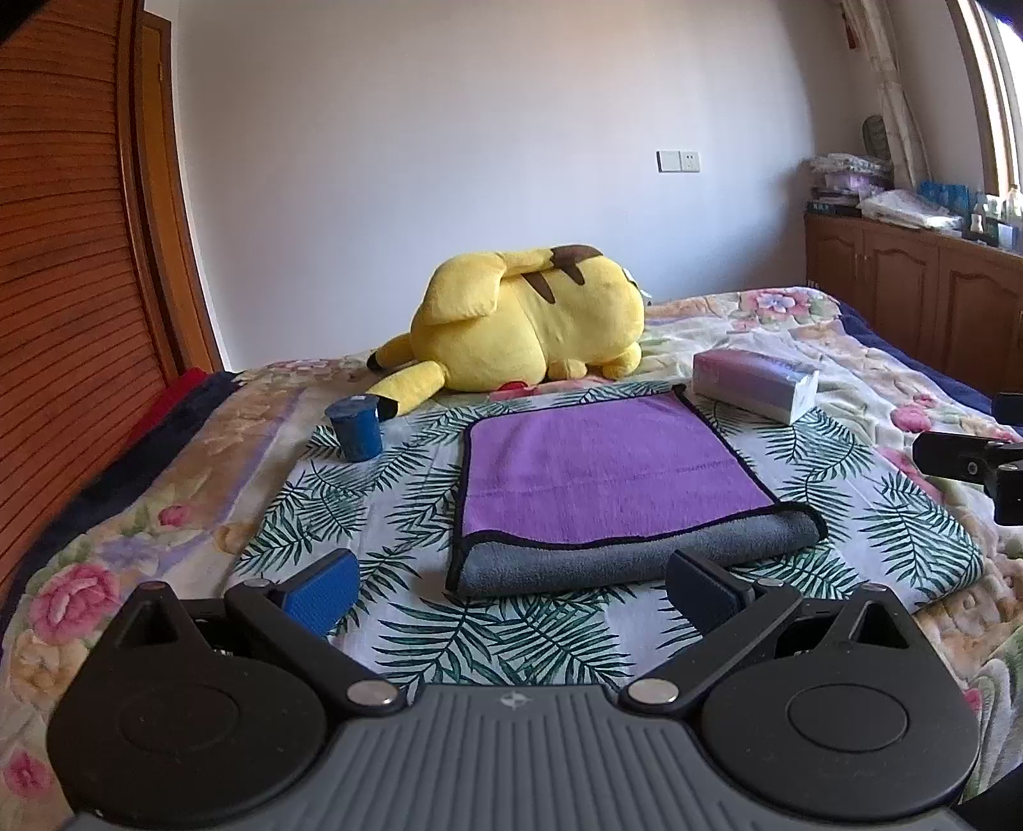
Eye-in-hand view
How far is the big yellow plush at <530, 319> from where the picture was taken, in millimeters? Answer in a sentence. From the viewpoint of this photo, the big yellow plush at <530, 319> is 713 millimeters away.
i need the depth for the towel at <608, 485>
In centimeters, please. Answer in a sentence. Measured from the camera, the towel at <608, 485> is 43.2 centimeters away.
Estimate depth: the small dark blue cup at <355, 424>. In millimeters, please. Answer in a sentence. The depth of the small dark blue cup at <355, 424> is 519 millimeters.
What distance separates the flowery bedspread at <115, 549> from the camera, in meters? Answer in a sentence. Measured from the camera, the flowery bedspread at <115, 549> is 0.368 meters away.
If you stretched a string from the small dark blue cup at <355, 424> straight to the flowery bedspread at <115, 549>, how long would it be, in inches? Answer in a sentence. The vector from the small dark blue cup at <355, 424> to the flowery bedspread at <115, 549> has a length of 12.8 inches.
